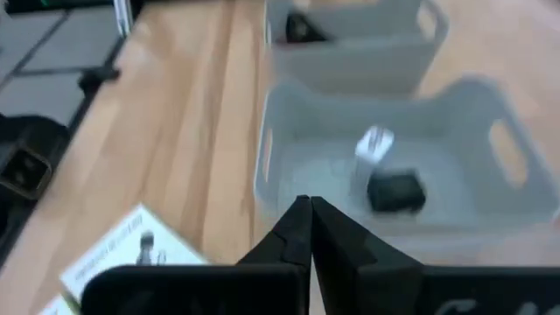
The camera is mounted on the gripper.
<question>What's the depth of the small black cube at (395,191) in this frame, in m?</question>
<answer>Approximately 0.242m.</answer>
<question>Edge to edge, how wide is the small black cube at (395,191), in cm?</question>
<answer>Around 4.7cm across.</answer>
